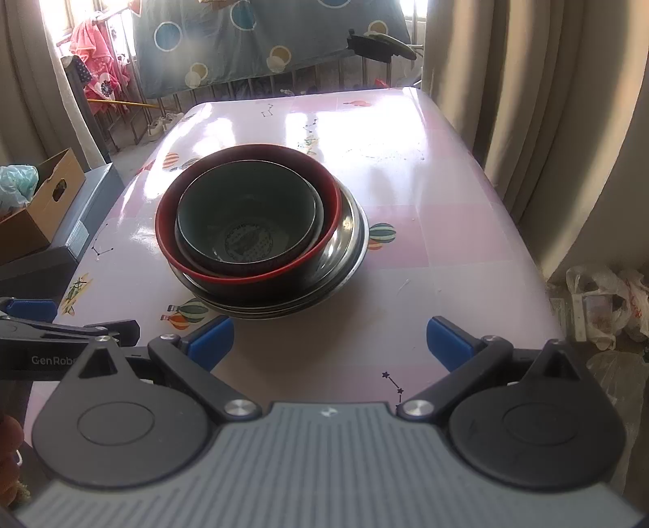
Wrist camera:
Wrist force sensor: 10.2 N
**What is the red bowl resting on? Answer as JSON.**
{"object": "red bowl", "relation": "on", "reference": "shiny metal dishes"}

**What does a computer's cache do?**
A cache keeps frequently used data close at hand so it can be accessed faster.

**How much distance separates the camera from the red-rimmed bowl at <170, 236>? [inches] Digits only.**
9.6

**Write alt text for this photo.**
A robot gripper with blue fingertips faces a stack of nested bowls on a pale pink patterned tablecloth.

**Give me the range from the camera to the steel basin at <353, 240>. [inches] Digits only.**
11.6

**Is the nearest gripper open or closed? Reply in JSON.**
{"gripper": "open"}

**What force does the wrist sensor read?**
The wrist force sensor reads 10.2 N.

